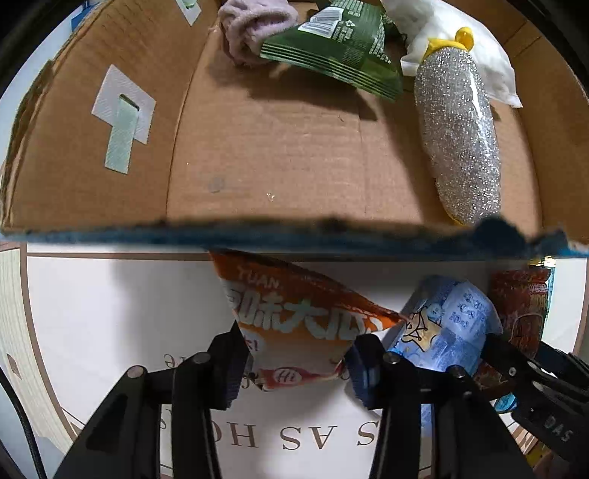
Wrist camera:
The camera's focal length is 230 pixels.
Measured in 3D, the distance from the silver glitter pouch at (458,128) to the light-blue packet at (447,324) is 10.2 centimetres.
Pixel (426,268) has a depth from the camera of 12.5 centimetres.
Looking at the lettered white tablecloth at (103,317) and the orange snack bag at (292,317), the camera sits closer to the orange snack bag.
Looking through the camera, the light-blue packet at (447,324) is about 9.2 centimetres away.
From the lens, the cardboard box at (273,147) is about 12.4 centimetres away.
The distance from the camera to the silver glitter pouch at (458,128) comes out to 8.9 centimetres.
The estimated depth of pixel (177,94) from the camera is 11.5 centimetres.
